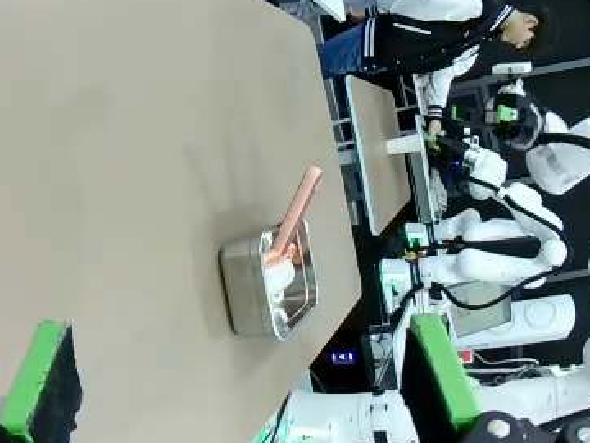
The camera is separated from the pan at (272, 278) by 27.1 in.
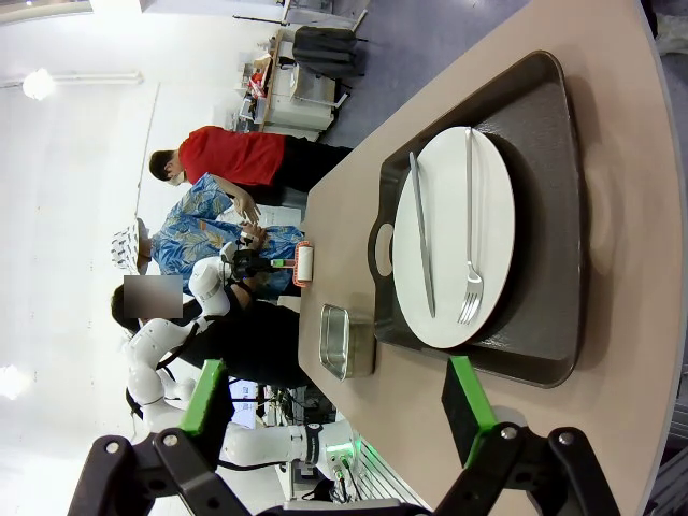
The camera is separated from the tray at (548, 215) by 12.3 in.
